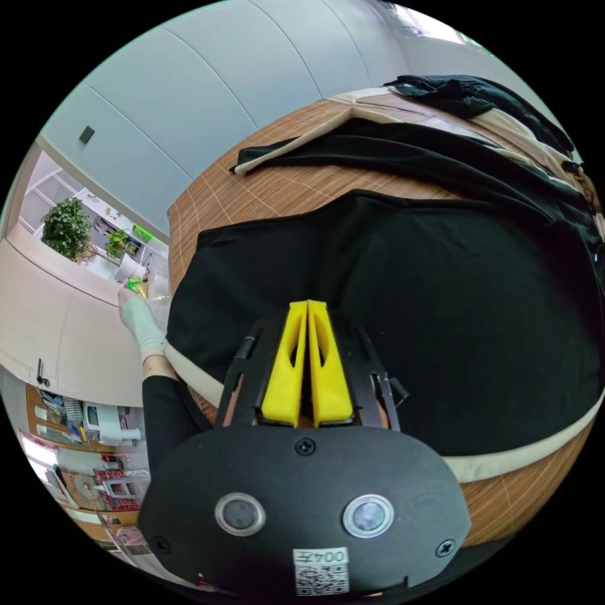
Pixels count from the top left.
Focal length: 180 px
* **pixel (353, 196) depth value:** 0.21 m
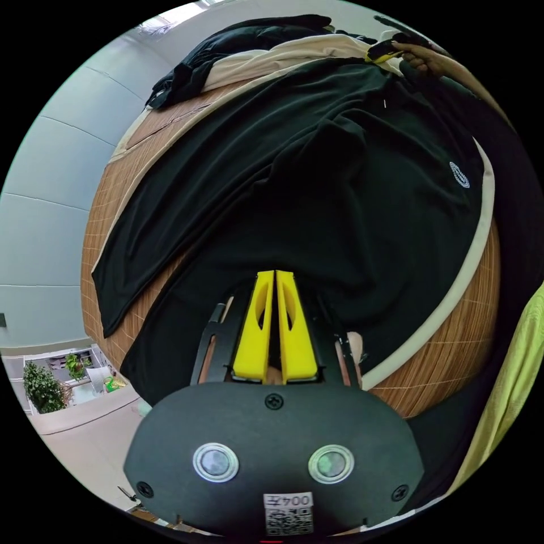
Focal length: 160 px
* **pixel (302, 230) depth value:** 0.19 m
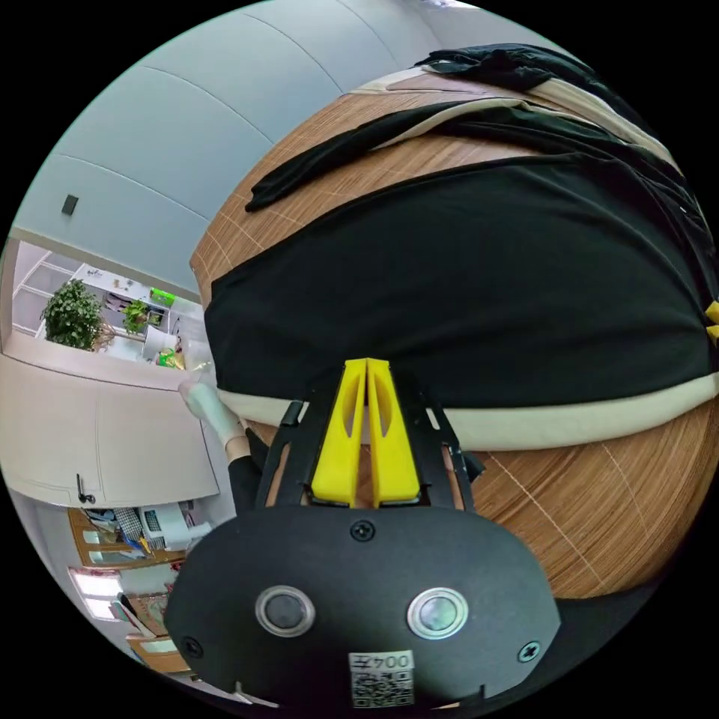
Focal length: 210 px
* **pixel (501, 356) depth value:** 0.15 m
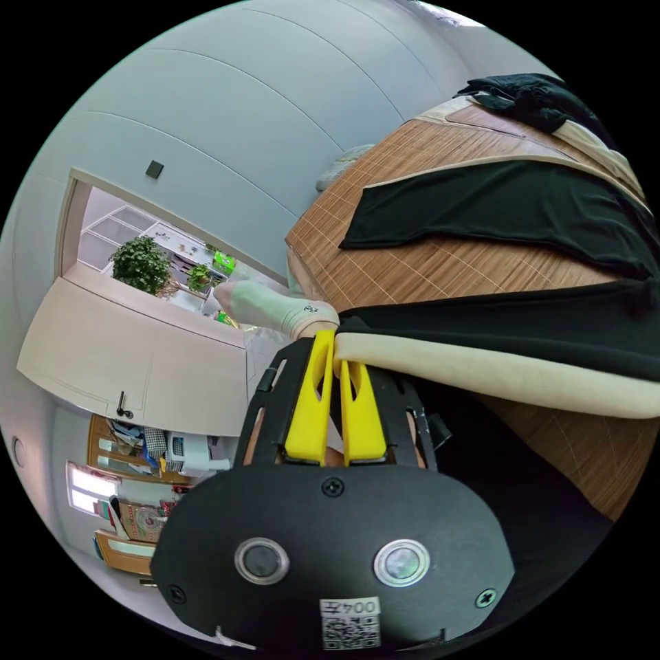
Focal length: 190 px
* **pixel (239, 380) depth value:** 1.81 m
